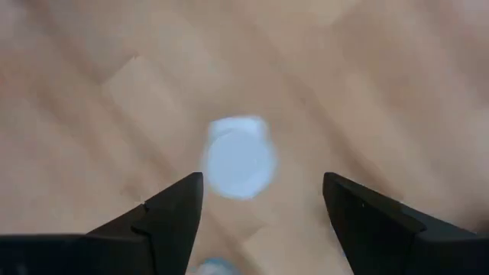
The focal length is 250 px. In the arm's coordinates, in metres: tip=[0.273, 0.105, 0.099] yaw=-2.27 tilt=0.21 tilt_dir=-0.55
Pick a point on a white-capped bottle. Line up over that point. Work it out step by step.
White-capped bottle: pixel (238, 156)
Where the gripper would land: (263, 164)
Error right in the image ~ -0.014 m
Error up in the image ~ 0.004 m
Image right, in the arm's axes = (cos(yaw), sin(yaw)) = (cos(-2.27), sin(-2.27)) = (-0.644, -0.765)
Image up, in the arm's axes = (-sin(yaw), cos(yaw)) = (0.765, -0.644)
Move = error right * image right + error up * image up = -0.014 * (-0.644, -0.765) + 0.004 * (0.765, -0.644) = (0.012, 0.008) m
Target = tip + move = (0.273, 0.105) + (0.012, 0.008) = (0.285, 0.113) m
Length of the move = sqrt(0.012**2 + 0.008**2) = 0.014 m
Lined up to begin with (within 0.02 m)? 0.014 < 0.02, so yes
